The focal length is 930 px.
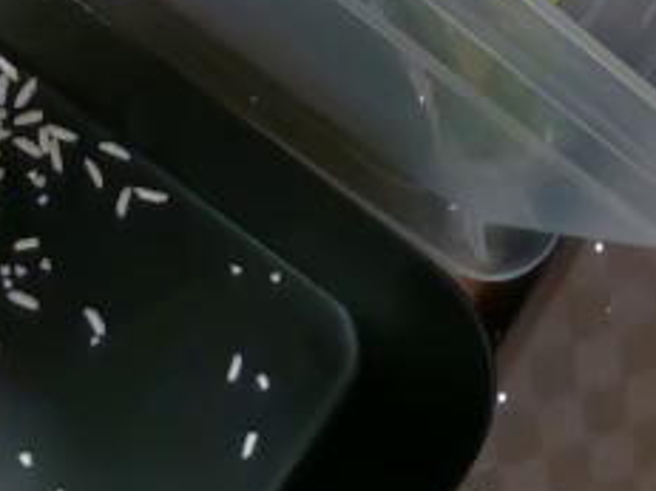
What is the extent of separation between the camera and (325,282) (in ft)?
0.668

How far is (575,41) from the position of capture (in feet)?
0.362

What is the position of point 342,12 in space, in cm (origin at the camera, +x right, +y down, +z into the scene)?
(0.2, -3.5, 14.2)

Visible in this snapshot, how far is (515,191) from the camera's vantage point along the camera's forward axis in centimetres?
18.8

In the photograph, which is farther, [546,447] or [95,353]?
[546,447]

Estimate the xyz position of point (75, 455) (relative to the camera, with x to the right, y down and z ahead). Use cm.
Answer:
(-5.3, 4.4, 18.9)

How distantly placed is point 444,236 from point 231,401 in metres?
0.060

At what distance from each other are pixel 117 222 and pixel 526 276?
9.9 centimetres

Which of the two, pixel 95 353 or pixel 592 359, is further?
pixel 592 359

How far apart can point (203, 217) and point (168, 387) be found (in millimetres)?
37

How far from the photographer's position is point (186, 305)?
0.196 meters

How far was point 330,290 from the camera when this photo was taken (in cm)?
20.6

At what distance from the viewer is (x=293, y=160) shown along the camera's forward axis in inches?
6.76

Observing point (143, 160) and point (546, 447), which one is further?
point (546, 447)

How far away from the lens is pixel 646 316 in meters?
0.241

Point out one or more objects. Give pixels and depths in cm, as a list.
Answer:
- black tray (231, 387): 20.1 cm

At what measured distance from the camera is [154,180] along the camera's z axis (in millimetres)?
192
